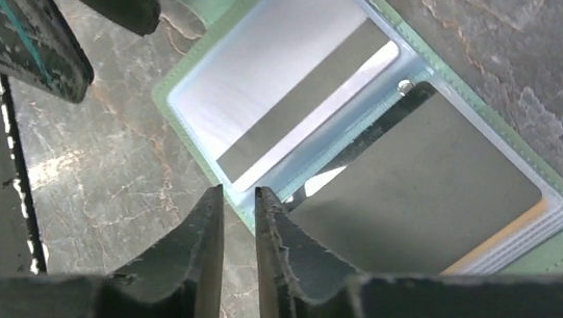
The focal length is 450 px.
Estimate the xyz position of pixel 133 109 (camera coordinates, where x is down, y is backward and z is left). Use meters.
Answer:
(-0.025, -0.222, 0.075)

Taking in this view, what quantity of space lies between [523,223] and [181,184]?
0.140 meters

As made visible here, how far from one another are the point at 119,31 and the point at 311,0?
0.106 metres

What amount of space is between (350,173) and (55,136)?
16.8 cm

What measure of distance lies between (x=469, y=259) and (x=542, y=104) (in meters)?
0.061

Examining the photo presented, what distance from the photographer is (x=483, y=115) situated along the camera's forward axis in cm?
16.7

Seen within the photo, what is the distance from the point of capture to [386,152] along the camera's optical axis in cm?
16.5

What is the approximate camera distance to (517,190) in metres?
0.147

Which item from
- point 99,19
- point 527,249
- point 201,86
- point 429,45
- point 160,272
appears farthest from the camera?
point 99,19

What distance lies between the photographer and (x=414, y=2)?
0.176m

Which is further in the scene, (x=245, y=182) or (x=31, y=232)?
(x=31, y=232)

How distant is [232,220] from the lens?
0.204 m

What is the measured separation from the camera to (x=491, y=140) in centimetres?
15.2

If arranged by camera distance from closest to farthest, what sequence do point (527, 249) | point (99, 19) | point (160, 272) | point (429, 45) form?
point (160, 272)
point (527, 249)
point (429, 45)
point (99, 19)

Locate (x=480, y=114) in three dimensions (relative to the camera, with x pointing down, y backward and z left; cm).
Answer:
(-1.6, -16.7, -7.1)

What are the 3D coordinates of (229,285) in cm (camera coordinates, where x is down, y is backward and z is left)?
(5.7, -20.4, 2.4)

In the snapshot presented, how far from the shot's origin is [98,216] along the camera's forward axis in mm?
231

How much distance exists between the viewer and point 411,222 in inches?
6.27

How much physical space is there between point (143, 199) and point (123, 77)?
6.3 cm

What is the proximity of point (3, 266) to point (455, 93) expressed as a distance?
25.9 cm

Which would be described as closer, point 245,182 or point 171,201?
point 245,182

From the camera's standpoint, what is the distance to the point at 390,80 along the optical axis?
0.170 metres
